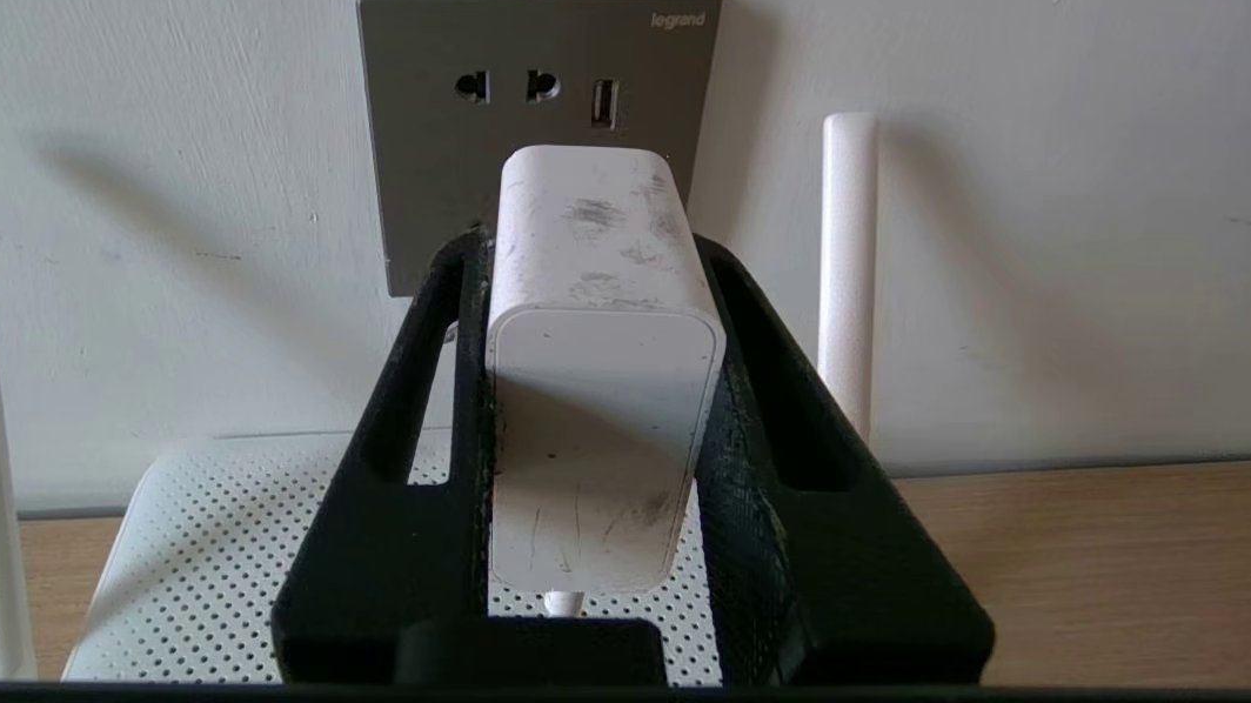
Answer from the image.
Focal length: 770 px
Question: Determine whether the adapter seen at (606, 374) is wider than 40 millimeters.
A: No
B: Yes
Answer: A: No

Question: How long is the adapter seen at (606, 374) in reality?
A: 70 millimeters
B: 436 millimeters
C: 237 millimeters
D: 129 millimeters
Answer: A: 70 millimeters

Question: Give the depth of the wall socket seen at (421, 138) relative to the camera.
A: 203 millimeters
B: 335 millimeters
C: 124 millimeters
Answer: A: 203 millimeters

Question: In this image, which is closer: the adapter seen at (606, 374) or the router seen at (198, 527)?
A: the router
B: the adapter
Answer: B: the adapter

